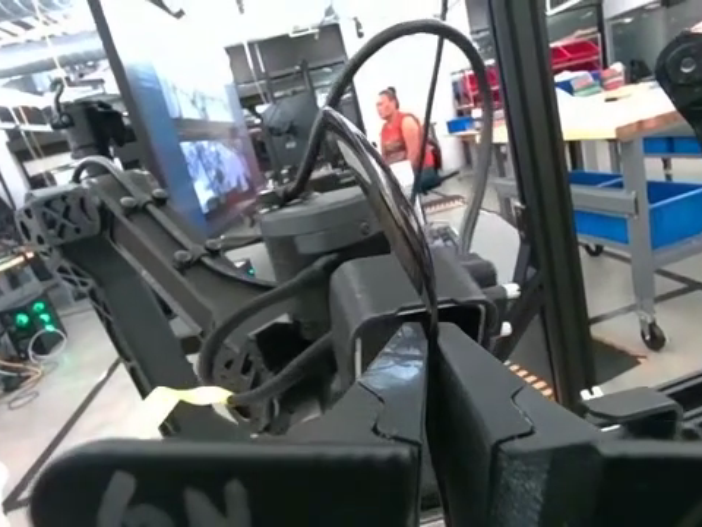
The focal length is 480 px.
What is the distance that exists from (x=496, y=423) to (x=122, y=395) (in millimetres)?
3289

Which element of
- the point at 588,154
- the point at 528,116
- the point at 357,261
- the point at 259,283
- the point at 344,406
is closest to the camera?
the point at 344,406

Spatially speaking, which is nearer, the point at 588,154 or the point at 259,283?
the point at 259,283

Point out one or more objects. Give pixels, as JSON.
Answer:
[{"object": "person", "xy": [401, 132]}]

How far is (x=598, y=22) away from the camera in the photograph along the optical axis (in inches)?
146.64

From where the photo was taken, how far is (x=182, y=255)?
0.31m

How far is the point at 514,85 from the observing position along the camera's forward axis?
0.37 metres

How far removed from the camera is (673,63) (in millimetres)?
418

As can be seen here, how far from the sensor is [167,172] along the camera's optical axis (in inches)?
28.86

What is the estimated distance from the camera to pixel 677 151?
2.81 m

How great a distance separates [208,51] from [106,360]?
304.7 centimetres

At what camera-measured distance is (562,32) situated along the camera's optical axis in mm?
3908

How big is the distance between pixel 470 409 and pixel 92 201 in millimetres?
334

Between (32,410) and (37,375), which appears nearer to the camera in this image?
(32,410)

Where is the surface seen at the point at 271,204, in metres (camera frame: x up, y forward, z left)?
(0.028, 0.226, 0.037)

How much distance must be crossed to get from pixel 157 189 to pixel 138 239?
48 mm

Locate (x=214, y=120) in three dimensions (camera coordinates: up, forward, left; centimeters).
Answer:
(31.2, 105.9, 29.7)

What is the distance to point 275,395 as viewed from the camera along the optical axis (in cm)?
23.9
